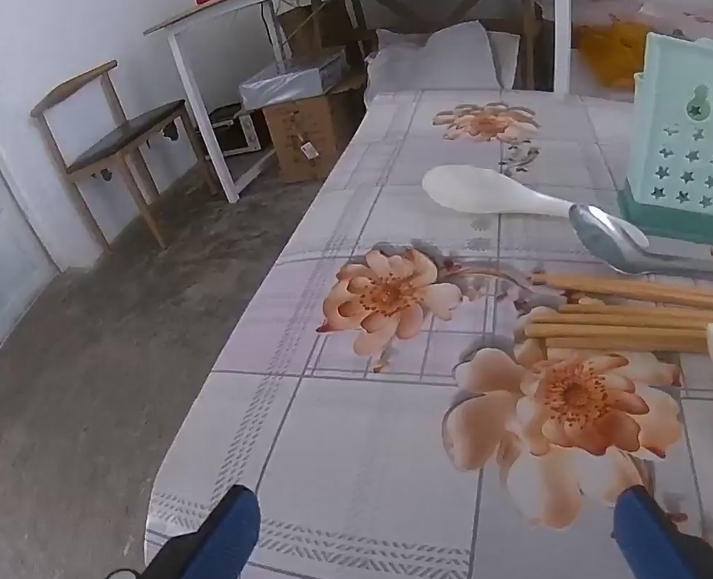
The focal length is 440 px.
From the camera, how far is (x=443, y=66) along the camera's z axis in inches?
56.06

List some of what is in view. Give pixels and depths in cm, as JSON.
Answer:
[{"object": "worktop", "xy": [361, 463], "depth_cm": 19.4}]

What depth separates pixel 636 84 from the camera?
0.25 metres

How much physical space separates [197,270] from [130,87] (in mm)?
1081

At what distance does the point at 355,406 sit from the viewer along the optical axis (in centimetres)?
22.1

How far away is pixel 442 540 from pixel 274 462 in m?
0.09

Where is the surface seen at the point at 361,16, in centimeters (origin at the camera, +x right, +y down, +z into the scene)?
(-4.2, -148.2, 203.7)

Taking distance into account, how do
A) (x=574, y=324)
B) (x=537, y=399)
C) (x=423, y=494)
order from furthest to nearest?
(x=574, y=324), (x=537, y=399), (x=423, y=494)

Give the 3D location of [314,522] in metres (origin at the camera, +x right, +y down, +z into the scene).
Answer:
(-0.022, 0.102, 0.176)

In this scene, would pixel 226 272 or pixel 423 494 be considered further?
pixel 226 272

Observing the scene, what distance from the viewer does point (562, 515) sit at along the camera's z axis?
15.0cm

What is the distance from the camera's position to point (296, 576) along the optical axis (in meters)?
0.16

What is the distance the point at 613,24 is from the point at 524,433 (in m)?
1.89

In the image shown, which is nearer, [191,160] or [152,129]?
[152,129]

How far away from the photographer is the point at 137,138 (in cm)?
132.6

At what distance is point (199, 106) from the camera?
139.2cm

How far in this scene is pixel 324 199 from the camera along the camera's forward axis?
401 millimetres

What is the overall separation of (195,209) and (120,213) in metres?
0.39
